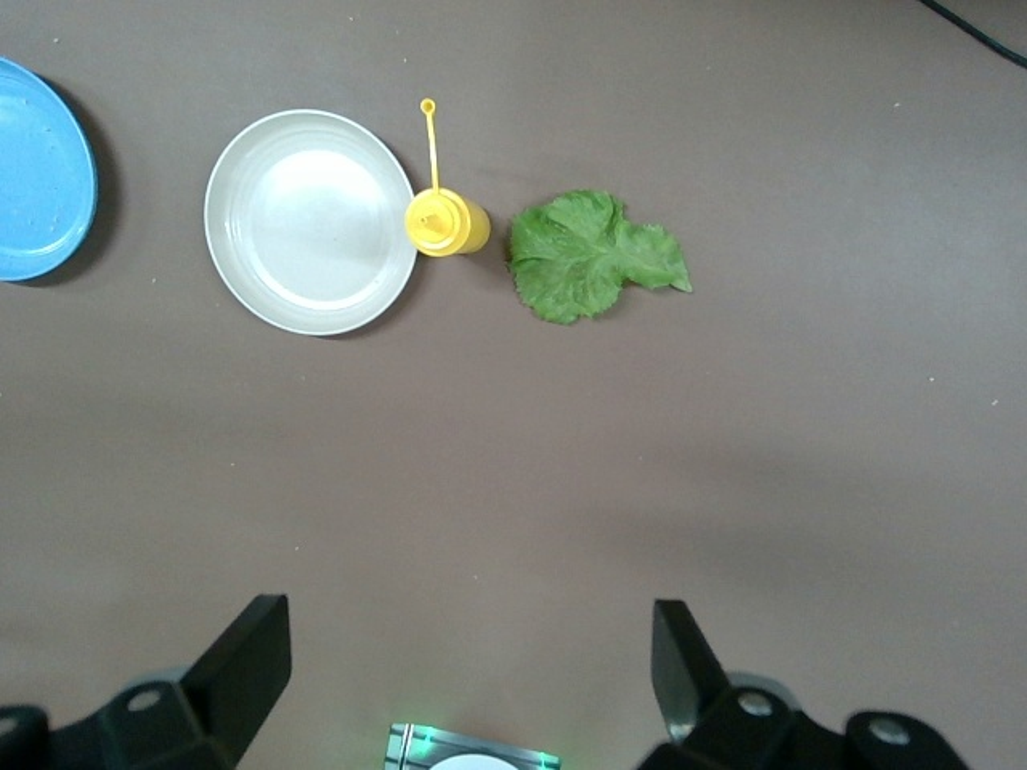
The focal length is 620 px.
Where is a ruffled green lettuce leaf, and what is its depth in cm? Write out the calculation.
Position in the image: (591, 254)
Edge pixels: (510, 273), (667, 230)
Apparent size = √((667 − 510)² + (273 − 230)²) = 163 px
True size ≈ 14.7 cm
Distance = focal length × true size ÷ apparent size = 620 × 14.7 ÷ 163 = 55.9 cm
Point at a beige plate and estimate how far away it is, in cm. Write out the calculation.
Position in the image: (310, 220)
Edge pixels: (303, 109), (315, 336)
Apparent size = √((315 − 303)² + (336 − 109)²) = 227 px
True size ≈ 20.1 cm
Distance = focal length × true size ÷ apparent size = 620 × 20.1 ÷ 227 = 54.9 cm
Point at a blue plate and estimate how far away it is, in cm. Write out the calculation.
Position in the image: (34, 169)
Edge pixels: (48, 85), (48, 271)
Apparent size = 271 − 85 = 186 px
True size ≈ 16.5 cm
Distance = focal length × true size ÷ apparent size = 620 × 16.5 ÷ 186 = 55.0 cm
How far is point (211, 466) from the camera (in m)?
0.643
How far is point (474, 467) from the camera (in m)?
0.627
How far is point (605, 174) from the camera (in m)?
0.562
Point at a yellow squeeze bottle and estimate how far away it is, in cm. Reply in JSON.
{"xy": [448, 220], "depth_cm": 42.9}
